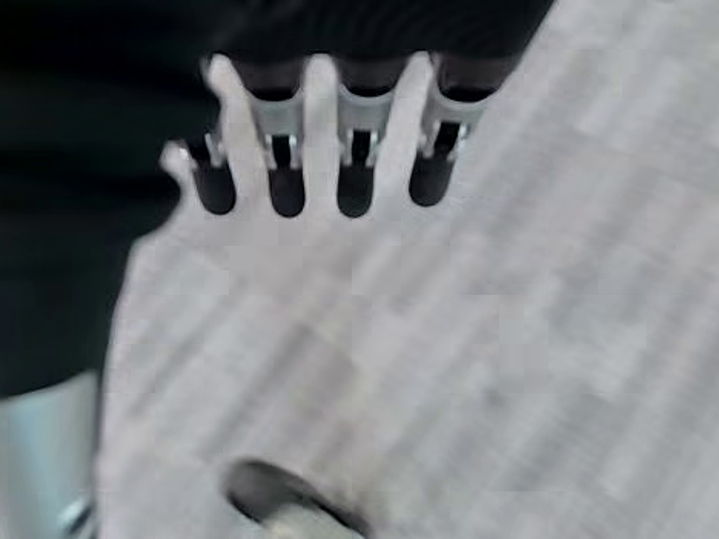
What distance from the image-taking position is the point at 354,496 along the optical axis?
1.734ft

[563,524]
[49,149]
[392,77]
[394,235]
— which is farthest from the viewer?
[394,235]

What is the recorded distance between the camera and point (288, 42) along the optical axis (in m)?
0.083

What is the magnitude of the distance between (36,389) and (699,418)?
666mm

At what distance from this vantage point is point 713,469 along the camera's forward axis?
0.545m

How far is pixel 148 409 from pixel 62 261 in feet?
1.906

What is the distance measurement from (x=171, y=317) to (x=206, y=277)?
6.7 cm

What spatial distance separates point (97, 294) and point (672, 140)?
76.1 centimetres

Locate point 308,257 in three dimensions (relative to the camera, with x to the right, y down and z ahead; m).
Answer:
(-0.066, -0.015, 0.616)

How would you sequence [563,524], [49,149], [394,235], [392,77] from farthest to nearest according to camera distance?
[394,235]
[563,524]
[392,77]
[49,149]

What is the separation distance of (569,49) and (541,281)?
34.3 centimetres

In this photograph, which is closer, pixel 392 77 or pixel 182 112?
pixel 182 112

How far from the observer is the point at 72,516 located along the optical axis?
66mm

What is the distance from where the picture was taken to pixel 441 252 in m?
0.614

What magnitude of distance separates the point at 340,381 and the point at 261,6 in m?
0.528

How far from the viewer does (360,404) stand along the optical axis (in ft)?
1.827

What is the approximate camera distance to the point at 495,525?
1.697ft

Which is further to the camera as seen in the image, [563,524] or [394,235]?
[394,235]

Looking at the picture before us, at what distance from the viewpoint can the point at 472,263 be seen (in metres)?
0.609

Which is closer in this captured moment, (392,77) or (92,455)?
(92,455)

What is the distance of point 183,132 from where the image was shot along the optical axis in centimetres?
6.2

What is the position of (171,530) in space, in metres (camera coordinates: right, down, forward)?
(-0.212, 0.295, 0.523)

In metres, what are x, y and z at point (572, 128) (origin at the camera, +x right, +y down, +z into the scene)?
(0.278, -0.184, 0.670)
